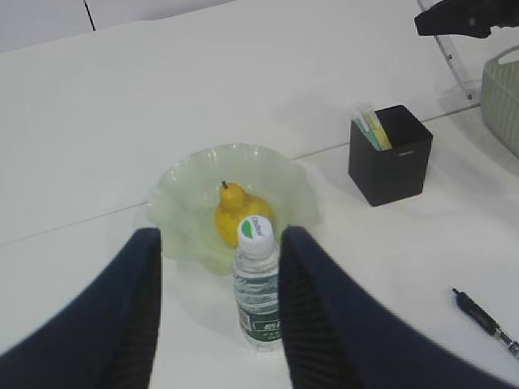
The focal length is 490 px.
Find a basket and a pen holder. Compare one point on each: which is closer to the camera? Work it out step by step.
Basket: pixel (505, 80), depth ≈ 73.8 cm
Pen holder: pixel (387, 175), depth ≈ 62.2 cm
Compare the depths: 62.2 < 73.8
Closer to the camera: pen holder
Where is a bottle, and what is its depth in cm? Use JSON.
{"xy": [257, 253], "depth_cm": 43.4}
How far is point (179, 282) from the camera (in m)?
0.612
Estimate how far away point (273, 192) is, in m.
0.683
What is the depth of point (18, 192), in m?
0.785
